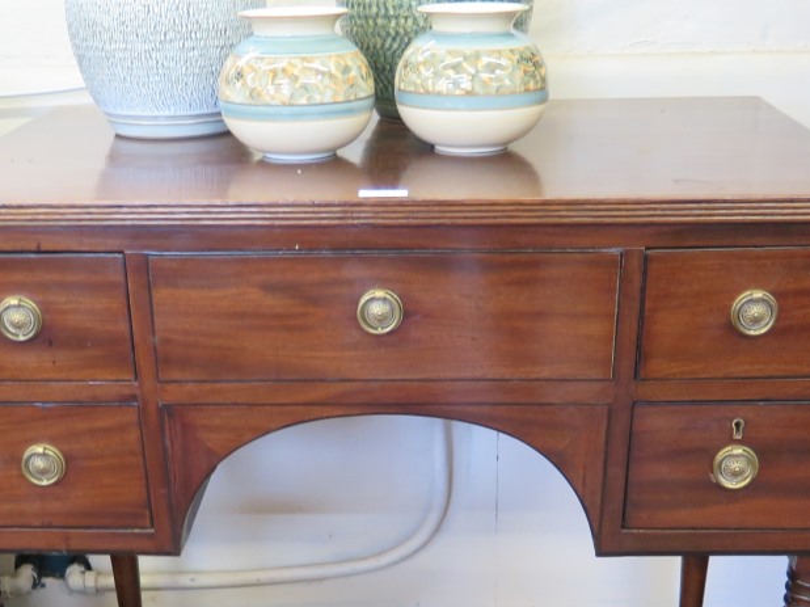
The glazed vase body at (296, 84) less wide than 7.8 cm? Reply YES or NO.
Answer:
NO
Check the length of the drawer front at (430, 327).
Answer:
Roughly 41 cm
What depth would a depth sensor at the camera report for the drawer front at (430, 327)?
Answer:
Roughly 161 cm
